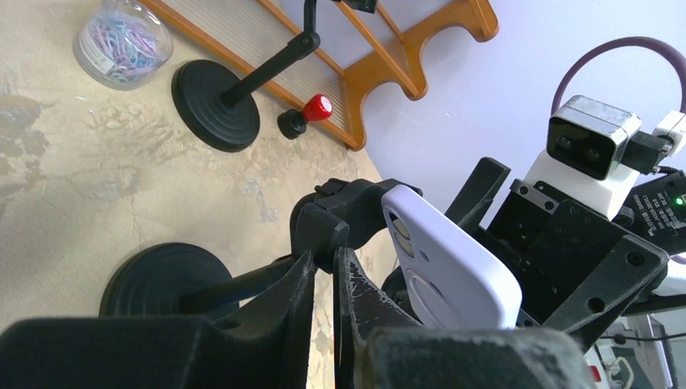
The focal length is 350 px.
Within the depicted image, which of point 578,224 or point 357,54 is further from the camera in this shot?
point 357,54

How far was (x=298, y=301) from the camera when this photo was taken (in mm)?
92

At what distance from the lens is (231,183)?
1.284 feet

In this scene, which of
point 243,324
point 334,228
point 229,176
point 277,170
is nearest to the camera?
point 243,324

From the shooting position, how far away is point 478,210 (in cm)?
24.7

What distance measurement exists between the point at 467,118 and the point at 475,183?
480mm

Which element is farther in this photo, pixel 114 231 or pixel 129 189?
pixel 129 189

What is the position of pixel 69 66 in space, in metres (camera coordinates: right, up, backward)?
(-0.232, 0.110, -0.286)

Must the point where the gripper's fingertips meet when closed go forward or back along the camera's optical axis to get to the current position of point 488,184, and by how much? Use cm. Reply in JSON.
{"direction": "forward", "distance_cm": 9.9}

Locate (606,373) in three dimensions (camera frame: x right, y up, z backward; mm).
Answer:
(1932, -1308, -2571)

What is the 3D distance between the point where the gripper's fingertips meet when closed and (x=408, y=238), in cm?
4.0

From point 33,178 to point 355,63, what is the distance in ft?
1.906

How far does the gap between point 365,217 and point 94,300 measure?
20.9 centimetres

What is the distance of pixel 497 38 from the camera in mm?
604

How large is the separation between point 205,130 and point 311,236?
0.847 feet

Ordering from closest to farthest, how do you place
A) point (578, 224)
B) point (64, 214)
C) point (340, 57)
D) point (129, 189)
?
point (578, 224) < point (64, 214) < point (129, 189) < point (340, 57)

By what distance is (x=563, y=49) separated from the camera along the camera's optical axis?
0.581m

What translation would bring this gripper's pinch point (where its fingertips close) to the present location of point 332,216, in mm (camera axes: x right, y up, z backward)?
(1, 16, -13)

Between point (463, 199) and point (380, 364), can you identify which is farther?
point (463, 199)

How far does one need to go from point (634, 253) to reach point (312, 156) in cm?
42.8

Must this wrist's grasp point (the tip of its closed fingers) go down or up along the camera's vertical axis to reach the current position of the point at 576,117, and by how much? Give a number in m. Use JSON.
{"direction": "up", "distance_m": 0.073}

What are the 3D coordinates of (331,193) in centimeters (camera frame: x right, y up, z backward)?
(-0.9, 0.2, -18.3)

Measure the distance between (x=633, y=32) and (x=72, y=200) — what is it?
29.89 inches

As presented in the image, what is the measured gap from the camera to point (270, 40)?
539mm

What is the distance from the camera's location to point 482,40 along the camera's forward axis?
1.826 feet

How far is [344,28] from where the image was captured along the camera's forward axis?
0.641 m

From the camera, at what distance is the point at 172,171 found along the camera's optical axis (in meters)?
0.334
